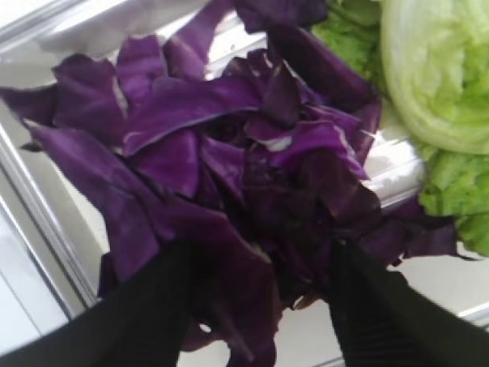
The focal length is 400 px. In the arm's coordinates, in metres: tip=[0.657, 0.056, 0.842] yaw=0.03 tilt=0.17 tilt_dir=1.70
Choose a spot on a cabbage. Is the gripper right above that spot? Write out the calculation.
Cabbage: pixel (450, 65)
Going straight down, the gripper lands at: (261, 267)
Gap right in the image: about 0.058 m
Gap up in the image: about 0.060 m
Image right, in the arm's axes = (cos(yaw), sin(yaw)) = (cos(0.03), sin(0.03)) = (1.000, 0.030)
Image up, in the arm's axes = (-sin(yaw), cos(yaw)) = (-0.030, 1.000)
Move = gap right * image right + gap up * image up = 0.058 * (1.000, 0.030) + 0.060 * (-0.030, 1.000) = (0.056, 0.062) m
New position = tip + move = (0.657, 0.056) + (0.056, 0.062) = (0.713, 0.118) m
Distance to move = sqrt(0.056^2 + 0.062^2) = 0.084 m
Lined up (within 0.02 m)? 0.084 >= 0.02, so no
